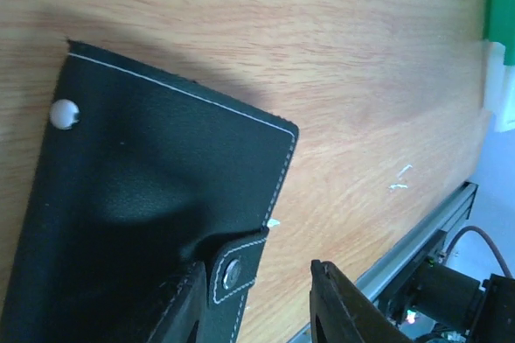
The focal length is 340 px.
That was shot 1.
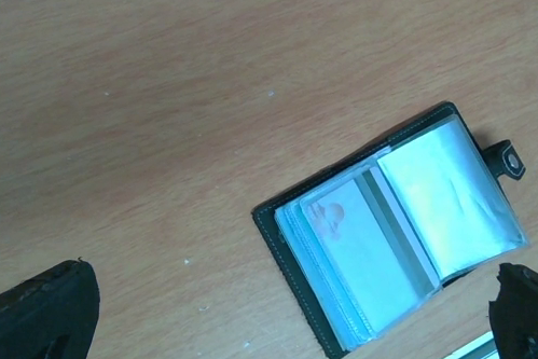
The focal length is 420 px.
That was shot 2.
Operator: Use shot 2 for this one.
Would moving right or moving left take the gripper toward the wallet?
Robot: right
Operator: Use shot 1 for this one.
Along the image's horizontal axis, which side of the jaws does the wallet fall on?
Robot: left
